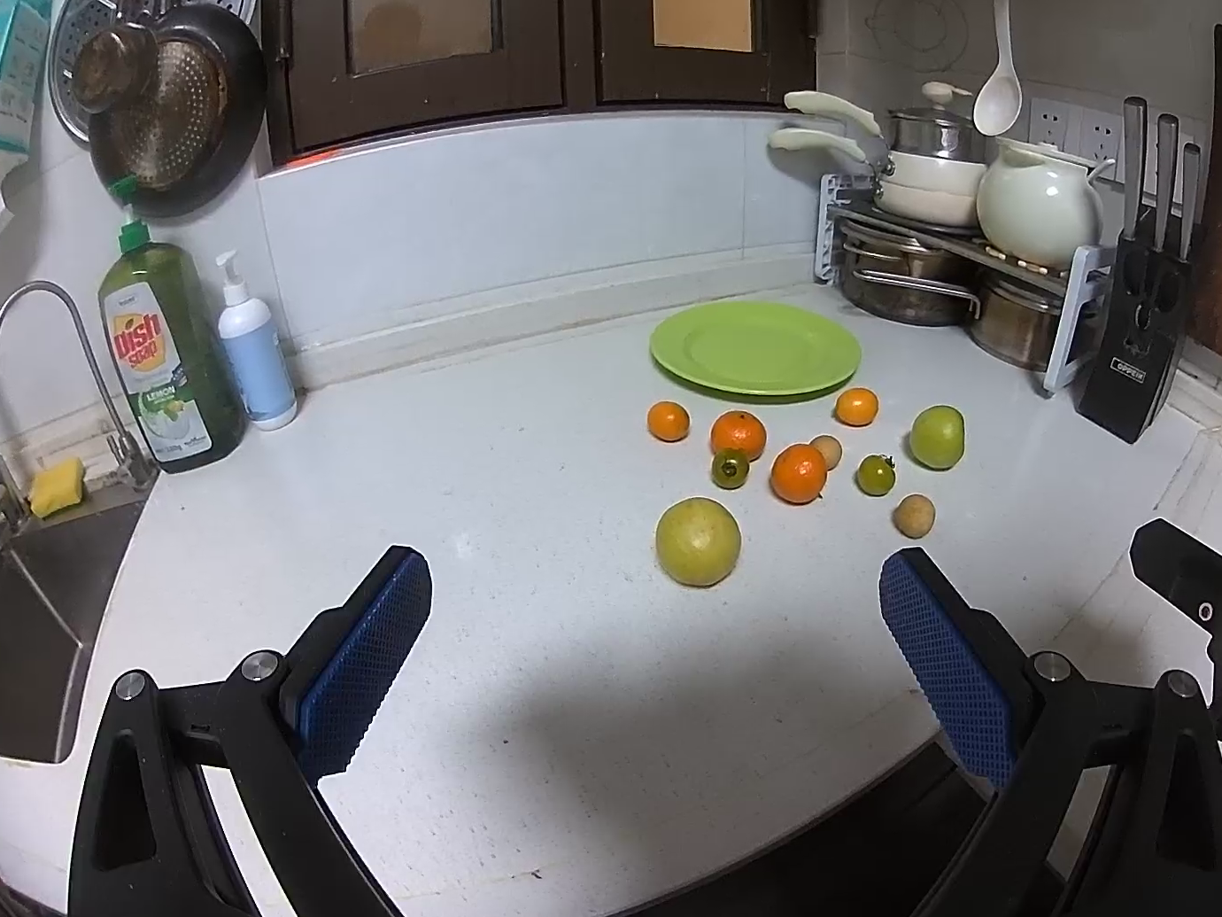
**Question:** Shove the dish soap bottle at (245,324) toward the yellow-green round fruit at (698,536): does it go left or right in this picture?
**Answer:** Right.

**Question:** If the dish soap bottle at (245,324) were knocked straight sideways toward the farther of the photo's left and right edges, which edge would it head for, left or right?
**Answer:** Right.

